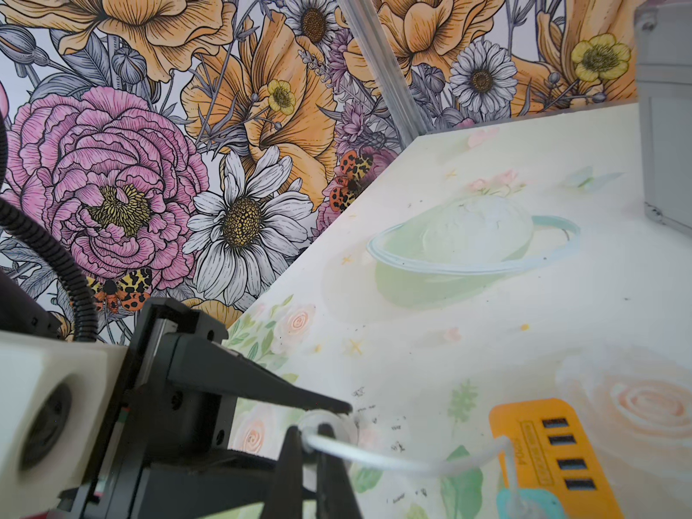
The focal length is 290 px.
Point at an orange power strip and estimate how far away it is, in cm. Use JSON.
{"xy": [556, 462], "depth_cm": 17.7}
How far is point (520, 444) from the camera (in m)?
0.193
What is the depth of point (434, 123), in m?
0.683
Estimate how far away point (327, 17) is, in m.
0.580
